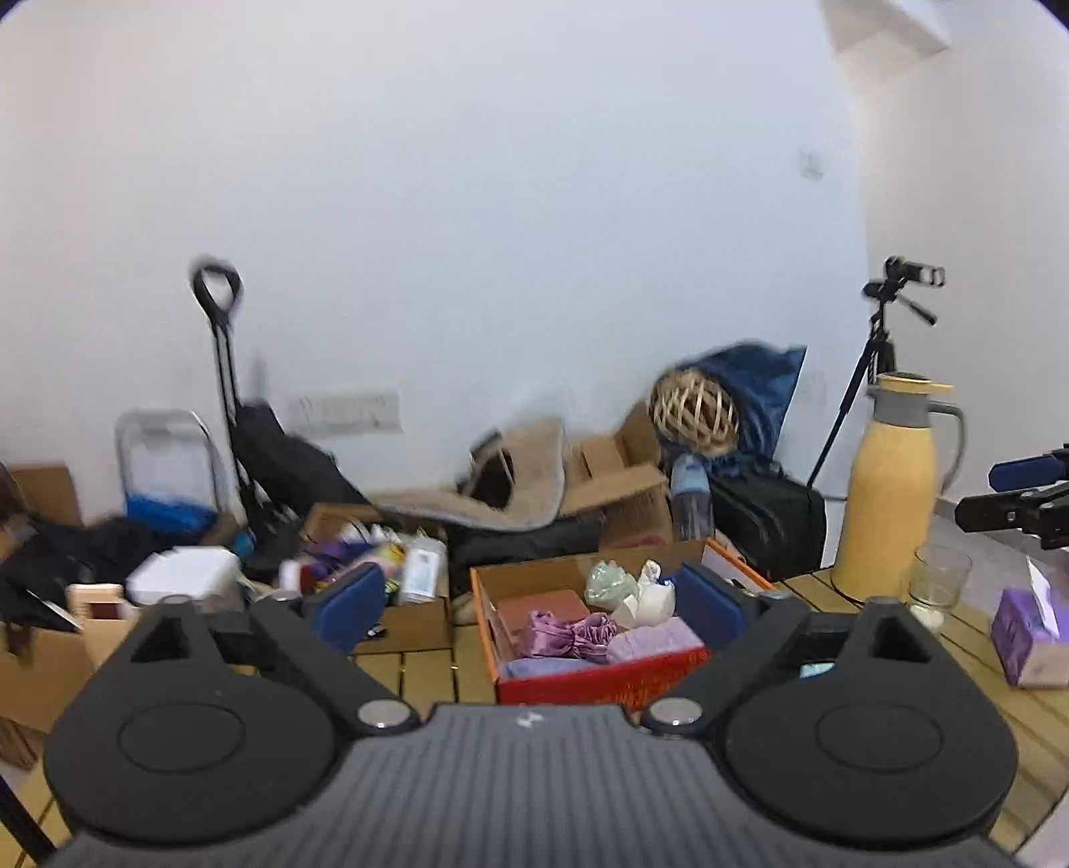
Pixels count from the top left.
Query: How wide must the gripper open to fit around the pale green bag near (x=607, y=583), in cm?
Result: 6.3 cm
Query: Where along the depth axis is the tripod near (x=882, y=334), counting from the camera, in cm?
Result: 96.2 cm
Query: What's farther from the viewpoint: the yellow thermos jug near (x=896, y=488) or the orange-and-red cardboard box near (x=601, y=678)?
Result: the yellow thermos jug
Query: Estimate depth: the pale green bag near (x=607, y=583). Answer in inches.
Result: 23.3 in
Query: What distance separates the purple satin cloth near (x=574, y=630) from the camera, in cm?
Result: 51.9 cm
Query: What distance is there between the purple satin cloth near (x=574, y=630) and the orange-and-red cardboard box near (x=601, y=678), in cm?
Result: 11.2 cm
